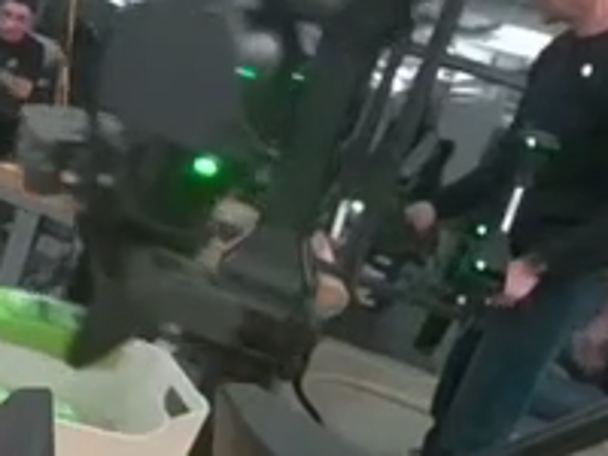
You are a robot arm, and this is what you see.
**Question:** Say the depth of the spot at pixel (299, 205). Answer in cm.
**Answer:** 72.0

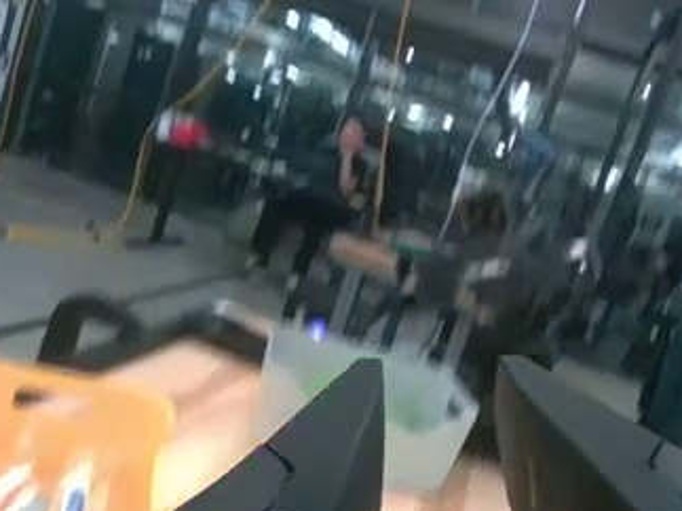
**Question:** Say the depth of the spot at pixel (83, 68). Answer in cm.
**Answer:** 479.9

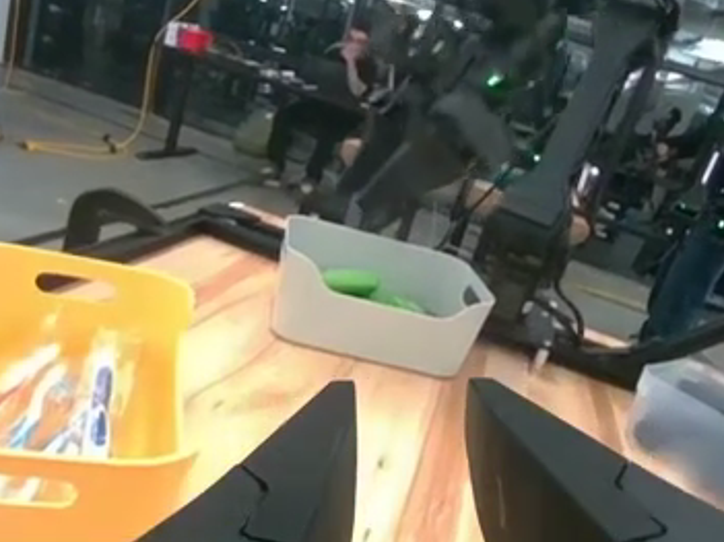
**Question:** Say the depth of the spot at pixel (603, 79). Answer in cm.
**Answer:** 70.6

